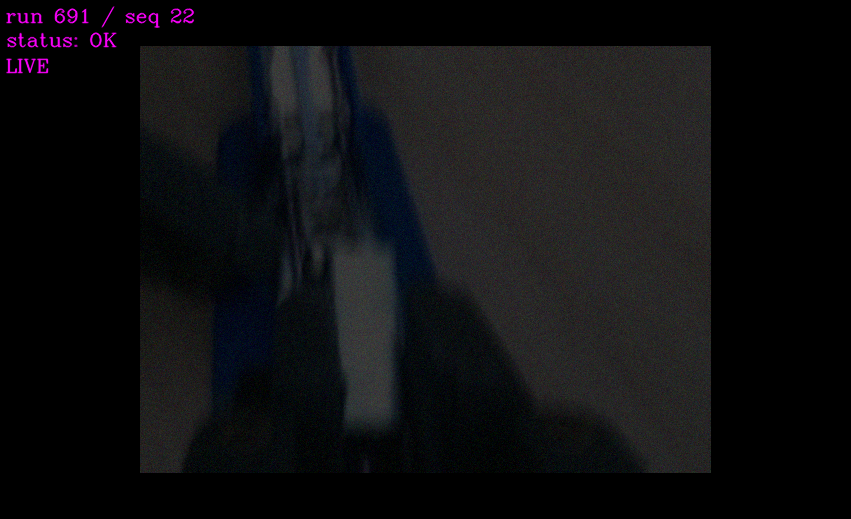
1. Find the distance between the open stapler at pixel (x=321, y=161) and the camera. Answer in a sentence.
The open stapler at pixel (x=321, y=161) sits 139 millimetres from the camera.
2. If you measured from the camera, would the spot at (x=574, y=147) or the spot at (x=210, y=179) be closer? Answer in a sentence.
Of the spot at (x=574, y=147) and the spot at (x=210, y=179), the one in front from the camera's view is the spot at (x=210, y=179).
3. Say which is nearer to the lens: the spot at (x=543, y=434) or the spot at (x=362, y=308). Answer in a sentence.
Between the spot at (x=543, y=434) and the spot at (x=362, y=308), the one closer to the camera is the spot at (x=543, y=434).
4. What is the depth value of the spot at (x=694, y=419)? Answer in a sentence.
Looking through the camera, the spot at (x=694, y=419) is about 156 millimetres away.
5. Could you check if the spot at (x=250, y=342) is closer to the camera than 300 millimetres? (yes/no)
yes
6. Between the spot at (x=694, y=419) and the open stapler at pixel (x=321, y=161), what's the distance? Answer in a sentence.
The distance of the spot at (x=694, y=419) from the open stapler at pixel (x=321, y=161) is about 106 millimetres.
